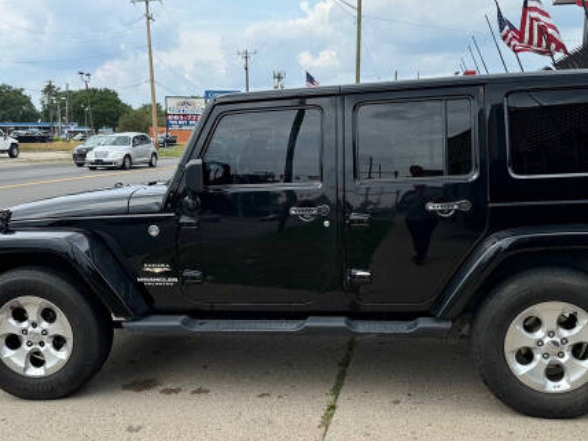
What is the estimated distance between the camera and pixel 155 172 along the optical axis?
25405 mm

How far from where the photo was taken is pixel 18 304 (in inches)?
146

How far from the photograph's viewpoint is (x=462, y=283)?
325 cm

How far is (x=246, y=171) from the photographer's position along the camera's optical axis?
365 centimetres

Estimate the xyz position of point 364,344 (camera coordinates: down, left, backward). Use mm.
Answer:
(930, -534, -4529)

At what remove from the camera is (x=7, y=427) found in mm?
3421

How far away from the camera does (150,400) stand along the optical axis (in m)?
3.70

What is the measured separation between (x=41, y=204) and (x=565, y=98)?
10.6ft

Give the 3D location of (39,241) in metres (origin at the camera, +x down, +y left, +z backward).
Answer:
(0.12, 1.49, -3.64)

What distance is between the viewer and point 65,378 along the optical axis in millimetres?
3672

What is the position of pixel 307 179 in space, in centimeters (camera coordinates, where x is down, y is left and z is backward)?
(-24, -8, -354)

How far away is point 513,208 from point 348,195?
0.91m

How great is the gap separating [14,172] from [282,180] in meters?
25.5

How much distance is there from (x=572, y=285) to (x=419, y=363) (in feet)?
4.33

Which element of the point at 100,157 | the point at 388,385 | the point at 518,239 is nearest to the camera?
the point at 518,239

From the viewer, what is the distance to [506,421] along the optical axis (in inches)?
128

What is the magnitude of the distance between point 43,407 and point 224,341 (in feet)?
4.66

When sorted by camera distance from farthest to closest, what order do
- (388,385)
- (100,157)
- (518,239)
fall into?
1. (100,157)
2. (388,385)
3. (518,239)

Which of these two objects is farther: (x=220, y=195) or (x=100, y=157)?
(x=100, y=157)

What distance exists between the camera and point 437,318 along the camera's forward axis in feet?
11.1

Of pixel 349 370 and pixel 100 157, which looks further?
pixel 100 157

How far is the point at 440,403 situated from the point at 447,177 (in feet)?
4.32

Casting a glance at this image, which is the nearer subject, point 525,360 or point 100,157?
point 525,360
